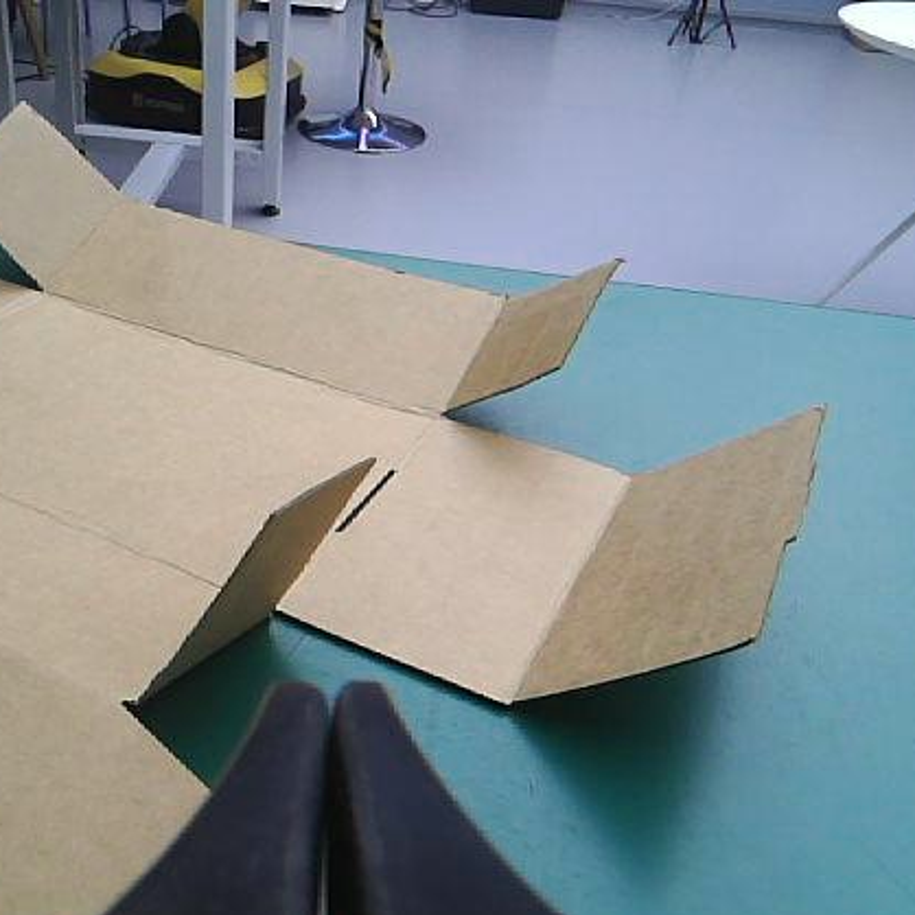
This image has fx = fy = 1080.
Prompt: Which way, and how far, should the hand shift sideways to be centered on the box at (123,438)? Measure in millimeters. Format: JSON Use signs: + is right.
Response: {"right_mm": -98}

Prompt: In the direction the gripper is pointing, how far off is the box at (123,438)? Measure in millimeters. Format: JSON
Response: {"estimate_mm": 406}

